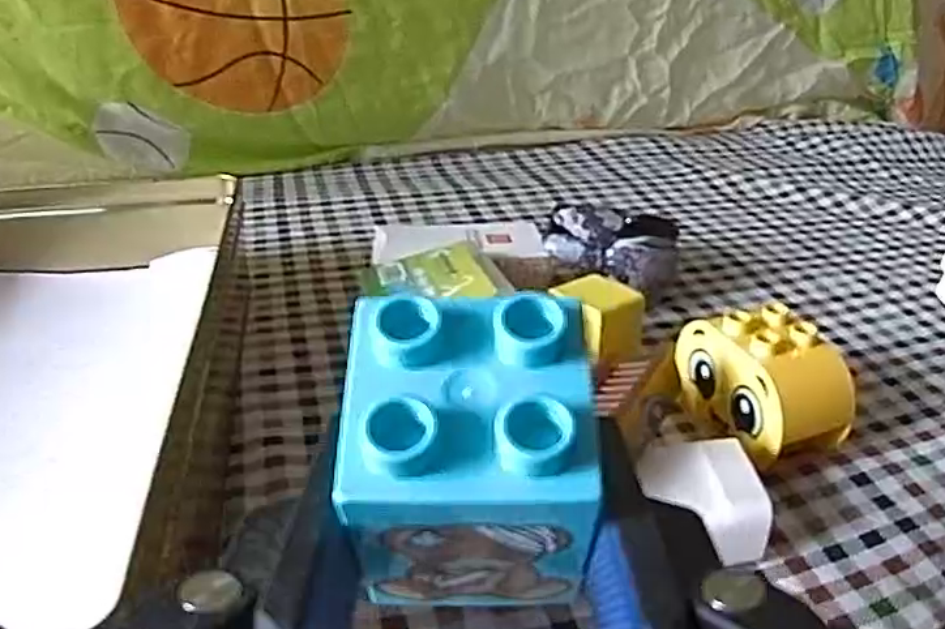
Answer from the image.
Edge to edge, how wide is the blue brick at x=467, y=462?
about 31 millimeters
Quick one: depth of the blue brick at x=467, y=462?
about 90 millimeters
